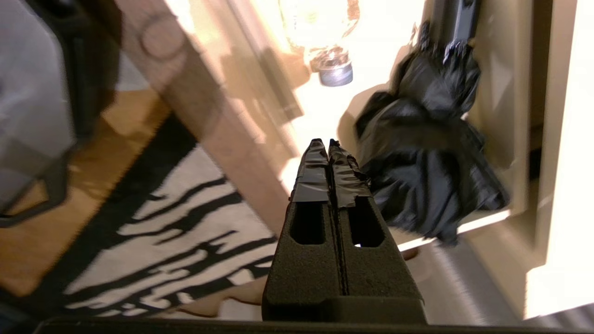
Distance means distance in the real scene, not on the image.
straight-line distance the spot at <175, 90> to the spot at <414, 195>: 50 centimeters
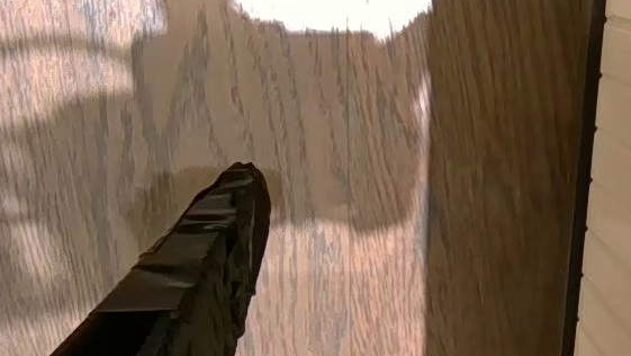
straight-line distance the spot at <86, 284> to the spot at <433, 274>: 19 centimeters
